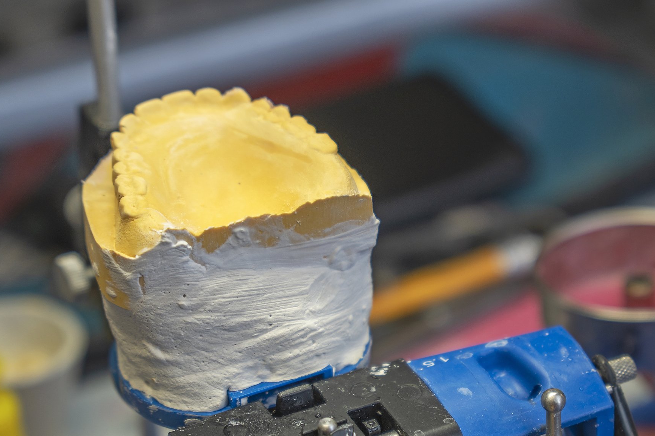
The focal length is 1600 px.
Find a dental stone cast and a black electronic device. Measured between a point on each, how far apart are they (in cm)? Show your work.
Dental stone cast: pixel (228, 247), depth ≈ 37.2 cm
Black electronic device: pixel (419, 148), depth ≈ 65.2 cm
Gap across the image ≈ 7.3 cm
Depth gap = 65.2 − 37.2 = 28.0 cm
Distance = √(gap across the image² + depth gap²) = √(7.3² + 28.0²) = 28.9 cm
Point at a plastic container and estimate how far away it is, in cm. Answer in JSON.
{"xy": [27, 359], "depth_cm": 58.4}
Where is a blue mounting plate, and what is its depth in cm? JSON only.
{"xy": [235, 396], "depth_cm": 38.5}
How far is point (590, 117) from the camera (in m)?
0.710
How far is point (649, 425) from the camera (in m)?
0.555
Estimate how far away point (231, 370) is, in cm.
38.4
